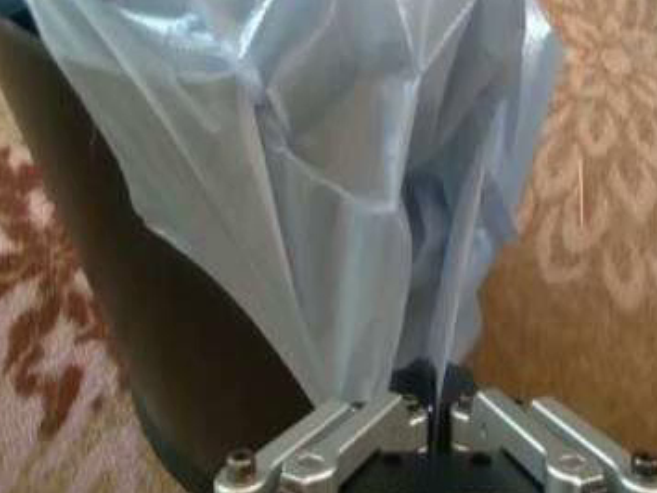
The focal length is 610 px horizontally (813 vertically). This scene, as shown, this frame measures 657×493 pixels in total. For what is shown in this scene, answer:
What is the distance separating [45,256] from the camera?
46.0 centimetres

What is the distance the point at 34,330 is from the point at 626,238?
44.3 centimetres

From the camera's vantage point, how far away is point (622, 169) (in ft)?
1.651

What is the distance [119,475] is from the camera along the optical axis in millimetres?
385

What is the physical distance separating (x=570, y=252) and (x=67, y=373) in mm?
370

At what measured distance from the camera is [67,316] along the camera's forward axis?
17.17 inches

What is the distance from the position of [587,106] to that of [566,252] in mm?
136

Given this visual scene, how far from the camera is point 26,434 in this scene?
397 millimetres

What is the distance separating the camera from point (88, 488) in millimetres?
381

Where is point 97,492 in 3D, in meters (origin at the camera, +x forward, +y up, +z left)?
(0.381, -0.108, 0.135)

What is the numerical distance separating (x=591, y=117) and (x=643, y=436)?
9.23 inches

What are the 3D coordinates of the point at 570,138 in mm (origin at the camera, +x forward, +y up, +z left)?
(522, 73, -219)

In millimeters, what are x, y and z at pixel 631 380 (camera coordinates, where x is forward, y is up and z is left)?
(413, -72, -215)

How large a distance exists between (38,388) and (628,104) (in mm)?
513

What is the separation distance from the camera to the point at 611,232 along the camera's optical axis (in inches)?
18.65

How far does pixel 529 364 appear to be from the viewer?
0.425 metres

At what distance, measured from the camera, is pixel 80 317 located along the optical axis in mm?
435

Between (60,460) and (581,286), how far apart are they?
1.212ft
